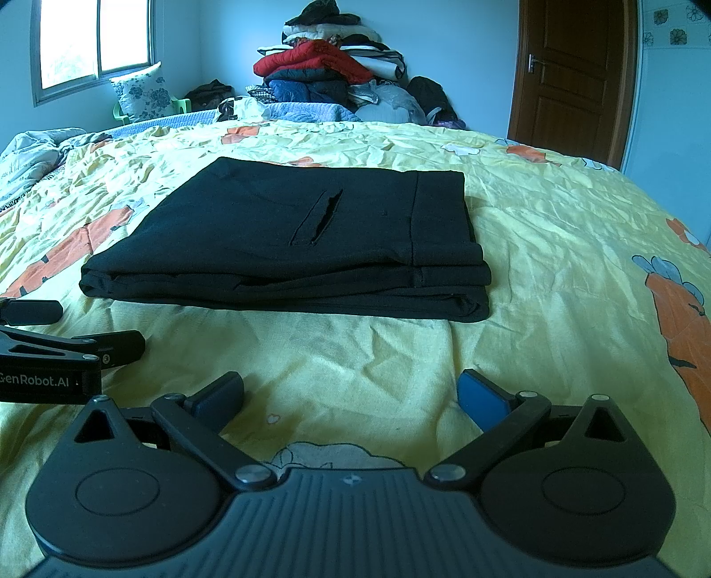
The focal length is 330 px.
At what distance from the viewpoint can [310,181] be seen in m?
0.28

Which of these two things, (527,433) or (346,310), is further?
(346,310)

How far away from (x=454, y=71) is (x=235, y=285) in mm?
2408

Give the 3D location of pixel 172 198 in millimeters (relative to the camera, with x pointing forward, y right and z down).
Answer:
(280, -177, -99)

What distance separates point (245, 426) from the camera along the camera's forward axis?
12.8cm

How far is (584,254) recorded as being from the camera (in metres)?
0.23

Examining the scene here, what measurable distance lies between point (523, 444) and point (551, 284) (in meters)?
0.17

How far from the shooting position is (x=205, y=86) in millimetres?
2200

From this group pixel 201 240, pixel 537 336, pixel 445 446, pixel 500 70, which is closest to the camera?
pixel 445 446

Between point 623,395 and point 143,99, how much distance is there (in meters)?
2.57

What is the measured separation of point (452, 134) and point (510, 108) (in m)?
1.88

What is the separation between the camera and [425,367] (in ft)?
0.49

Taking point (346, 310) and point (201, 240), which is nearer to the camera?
point (346, 310)

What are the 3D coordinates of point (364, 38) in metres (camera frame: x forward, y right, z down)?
(1.639, 0.069, -1.669)

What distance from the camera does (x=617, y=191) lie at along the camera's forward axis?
0.39 metres

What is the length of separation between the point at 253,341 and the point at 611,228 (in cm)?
37.5

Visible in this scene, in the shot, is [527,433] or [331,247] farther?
[331,247]

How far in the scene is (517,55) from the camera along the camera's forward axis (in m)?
1.60

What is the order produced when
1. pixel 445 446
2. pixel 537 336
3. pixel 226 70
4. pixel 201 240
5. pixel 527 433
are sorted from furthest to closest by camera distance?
pixel 226 70 > pixel 201 240 > pixel 537 336 > pixel 445 446 > pixel 527 433

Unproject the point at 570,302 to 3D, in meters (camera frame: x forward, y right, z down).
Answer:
(0.184, 0.143, 0.002)

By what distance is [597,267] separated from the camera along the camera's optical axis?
8.43 inches

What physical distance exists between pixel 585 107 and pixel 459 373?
2.53 meters

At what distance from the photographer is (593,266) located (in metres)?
0.22
